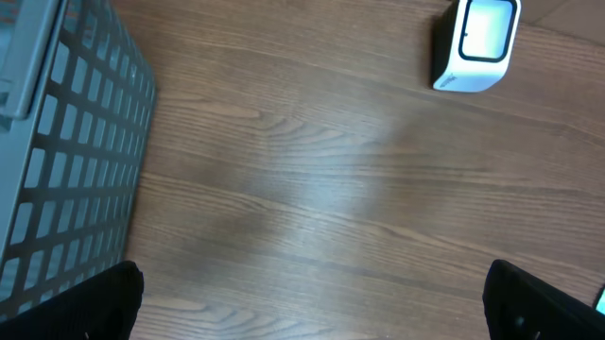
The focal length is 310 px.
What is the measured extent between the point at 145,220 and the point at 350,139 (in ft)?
1.039

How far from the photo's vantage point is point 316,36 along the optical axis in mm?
468

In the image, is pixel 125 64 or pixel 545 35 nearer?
pixel 125 64

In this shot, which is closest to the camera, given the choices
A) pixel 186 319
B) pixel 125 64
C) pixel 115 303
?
pixel 115 303

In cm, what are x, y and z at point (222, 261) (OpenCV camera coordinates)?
(-11.6, 12.8, 43.5)

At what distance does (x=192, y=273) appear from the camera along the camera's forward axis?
431 mm

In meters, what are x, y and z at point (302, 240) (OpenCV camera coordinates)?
(-0.002, 0.101, 0.448)

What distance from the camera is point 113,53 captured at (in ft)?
0.902

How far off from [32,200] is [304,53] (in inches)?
14.81

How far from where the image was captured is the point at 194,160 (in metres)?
0.439

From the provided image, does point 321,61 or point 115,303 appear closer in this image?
point 115,303

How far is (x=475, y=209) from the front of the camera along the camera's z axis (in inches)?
18.76

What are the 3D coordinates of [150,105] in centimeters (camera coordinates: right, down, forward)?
(-20.2, -8.7, 40.2)

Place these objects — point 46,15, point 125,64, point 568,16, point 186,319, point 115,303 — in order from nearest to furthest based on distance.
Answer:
point 115,303 < point 46,15 < point 125,64 < point 186,319 < point 568,16

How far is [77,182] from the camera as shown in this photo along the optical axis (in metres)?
0.252

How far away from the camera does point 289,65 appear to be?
0.462m

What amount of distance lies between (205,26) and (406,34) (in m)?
0.310

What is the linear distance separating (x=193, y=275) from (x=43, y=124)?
11.53 inches

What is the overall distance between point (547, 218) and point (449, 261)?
0.181m

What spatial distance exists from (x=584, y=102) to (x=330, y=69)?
43.1cm

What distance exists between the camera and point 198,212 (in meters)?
0.436

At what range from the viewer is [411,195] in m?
0.467

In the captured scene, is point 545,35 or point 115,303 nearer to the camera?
point 115,303
